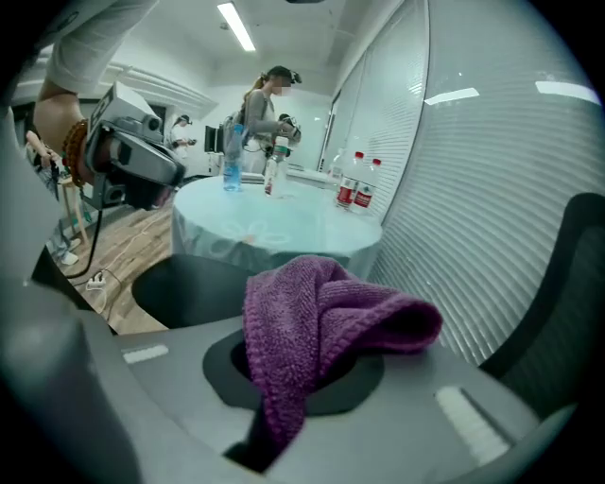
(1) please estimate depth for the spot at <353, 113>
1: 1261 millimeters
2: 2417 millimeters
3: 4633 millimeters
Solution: 1: 1261 millimeters
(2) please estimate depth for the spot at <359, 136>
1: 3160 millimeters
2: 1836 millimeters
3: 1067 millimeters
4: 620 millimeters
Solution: 3: 1067 millimeters
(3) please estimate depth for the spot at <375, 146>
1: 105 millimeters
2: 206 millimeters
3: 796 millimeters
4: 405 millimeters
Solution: 3: 796 millimeters
